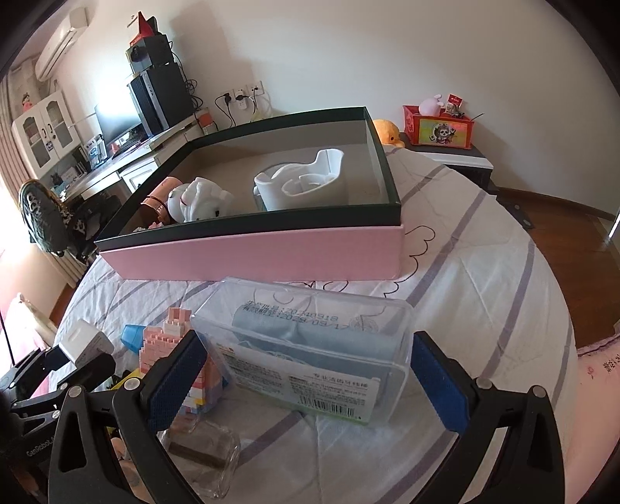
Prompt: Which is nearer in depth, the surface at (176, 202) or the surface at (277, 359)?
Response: surface at (277, 359)

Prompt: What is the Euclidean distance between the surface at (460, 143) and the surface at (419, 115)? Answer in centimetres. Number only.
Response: 25.7

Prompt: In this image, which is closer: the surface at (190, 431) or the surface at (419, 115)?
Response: surface at (190, 431)

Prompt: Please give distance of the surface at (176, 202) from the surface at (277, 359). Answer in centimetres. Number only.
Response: 19.1

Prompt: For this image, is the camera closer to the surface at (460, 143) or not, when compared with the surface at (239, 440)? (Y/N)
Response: N

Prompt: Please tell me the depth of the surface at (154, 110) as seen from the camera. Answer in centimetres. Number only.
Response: 82.5

